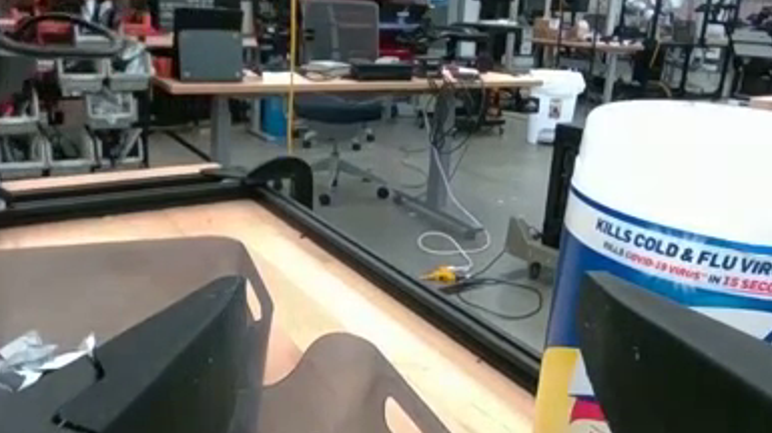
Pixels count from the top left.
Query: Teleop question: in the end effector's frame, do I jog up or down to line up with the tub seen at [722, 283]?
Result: down
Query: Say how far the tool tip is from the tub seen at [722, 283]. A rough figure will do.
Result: approx. 0.16 m
